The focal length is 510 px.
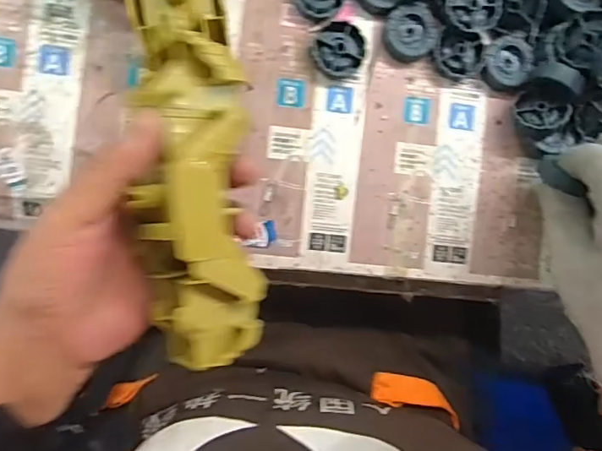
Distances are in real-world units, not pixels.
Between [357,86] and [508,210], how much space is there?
15.3 cm

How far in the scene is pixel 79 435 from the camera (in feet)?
0.94

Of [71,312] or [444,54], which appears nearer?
[71,312]

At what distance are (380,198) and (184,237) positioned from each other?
18.4 cm

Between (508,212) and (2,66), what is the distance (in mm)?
382

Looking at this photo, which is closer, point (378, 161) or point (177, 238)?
point (177, 238)

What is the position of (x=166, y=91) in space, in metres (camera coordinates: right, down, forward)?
(-0.064, -0.064, 0.246)

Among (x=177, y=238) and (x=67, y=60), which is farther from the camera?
(x=67, y=60)

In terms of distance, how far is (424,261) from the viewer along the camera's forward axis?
1.272 feet

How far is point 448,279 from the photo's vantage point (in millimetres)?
394

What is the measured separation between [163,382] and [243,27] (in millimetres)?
272

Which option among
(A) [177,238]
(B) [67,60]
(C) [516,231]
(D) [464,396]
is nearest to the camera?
(A) [177,238]

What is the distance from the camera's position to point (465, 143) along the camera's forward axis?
0.39 meters

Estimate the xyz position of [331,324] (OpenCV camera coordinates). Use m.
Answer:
(0.027, 0.089, 0.455)

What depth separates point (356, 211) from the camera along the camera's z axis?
1.252ft

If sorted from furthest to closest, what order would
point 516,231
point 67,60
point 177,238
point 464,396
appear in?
point 464,396, point 516,231, point 67,60, point 177,238

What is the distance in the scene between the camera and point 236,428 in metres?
0.30

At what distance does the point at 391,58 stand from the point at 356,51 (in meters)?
0.03

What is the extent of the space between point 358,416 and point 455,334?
0.619ft

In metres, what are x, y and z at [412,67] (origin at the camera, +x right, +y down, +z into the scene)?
(0.084, -0.120, 0.382)

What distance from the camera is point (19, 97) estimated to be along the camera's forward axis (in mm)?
358

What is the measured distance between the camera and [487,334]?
0.51 m

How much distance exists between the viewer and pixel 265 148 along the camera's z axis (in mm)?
373
